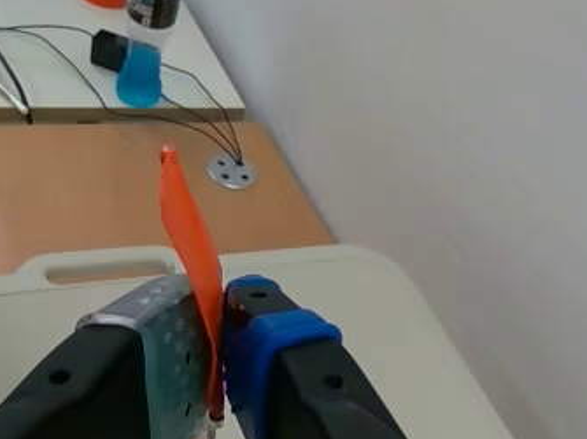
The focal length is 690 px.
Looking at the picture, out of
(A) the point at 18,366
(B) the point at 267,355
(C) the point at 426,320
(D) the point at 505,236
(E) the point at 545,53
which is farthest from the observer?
(D) the point at 505,236

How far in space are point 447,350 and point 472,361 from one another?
7.90 inches

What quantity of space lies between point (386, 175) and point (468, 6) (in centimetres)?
22.7

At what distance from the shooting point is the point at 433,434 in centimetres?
51.5

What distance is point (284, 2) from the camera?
1050 mm

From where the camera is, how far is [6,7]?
112.8 centimetres

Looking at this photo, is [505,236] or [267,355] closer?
[267,355]

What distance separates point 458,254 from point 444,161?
10.6 cm

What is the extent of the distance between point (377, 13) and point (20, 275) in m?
0.557

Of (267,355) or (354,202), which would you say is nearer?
(267,355)

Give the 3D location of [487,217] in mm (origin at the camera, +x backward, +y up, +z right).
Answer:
(-734, 1, 206)

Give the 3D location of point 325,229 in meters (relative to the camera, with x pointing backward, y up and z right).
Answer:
(-0.988, -0.016, 0.045)

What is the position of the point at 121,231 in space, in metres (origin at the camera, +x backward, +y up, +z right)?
(-0.867, -0.016, -0.217)

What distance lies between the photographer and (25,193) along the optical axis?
0.864 metres

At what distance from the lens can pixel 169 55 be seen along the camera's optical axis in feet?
3.850

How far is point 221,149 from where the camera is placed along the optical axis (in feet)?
3.451

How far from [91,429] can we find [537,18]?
26.29 inches

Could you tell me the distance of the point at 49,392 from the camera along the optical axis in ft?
0.269

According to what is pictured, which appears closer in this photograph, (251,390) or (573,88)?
(251,390)

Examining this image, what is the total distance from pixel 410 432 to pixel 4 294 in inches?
12.51

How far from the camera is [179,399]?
113 mm

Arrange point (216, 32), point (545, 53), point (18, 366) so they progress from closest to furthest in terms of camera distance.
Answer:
point (18, 366)
point (545, 53)
point (216, 32)

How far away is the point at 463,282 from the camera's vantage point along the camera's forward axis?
2.532ft
